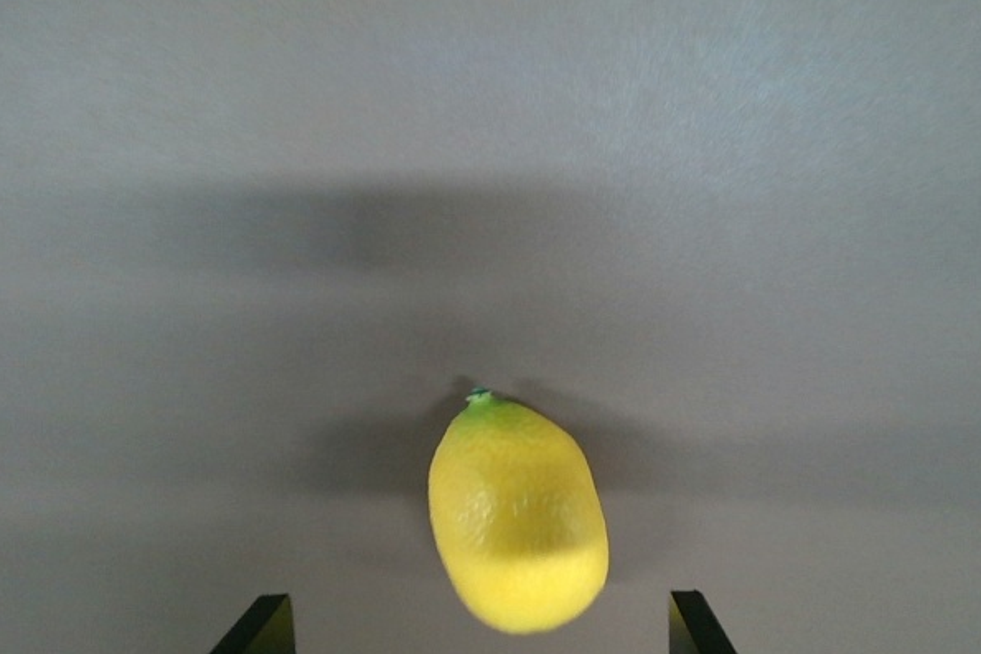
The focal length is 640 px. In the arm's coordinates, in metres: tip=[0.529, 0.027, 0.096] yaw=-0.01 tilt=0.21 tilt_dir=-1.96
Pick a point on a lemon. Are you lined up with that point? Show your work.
Lemon: pixel (515, 508)
Going straight down, the gripper lands at: (499, 516)
Gap right in the picture ≈ 0.005 m
Gap up in the picture ≈ 0.003 m
Picture right, in the arm's axes = (cos(yaw), sin(yaw)) = (cos(-0.01), sin(-0.01)) = (1.000, -0.010)
Picture up, in the arm's axes = (-sin(yaw), cos(yaw)) = (0.010, 1.000)
Move = gap right × picture right + gap up × picture up = 0.005 × (1.000, -0.010) + 0.003 × (0.010, 1.000) = (0.005, 0.003) m
Goal = tip + move = (0.529, 0.027) + (0.005, 0.003) = (0.534, 0.030) m
Length of the move = √(0.005² + 0.003²) = 0.006 m
Lined up (within 0.02 m)? 0.006 < 0.02, so yes
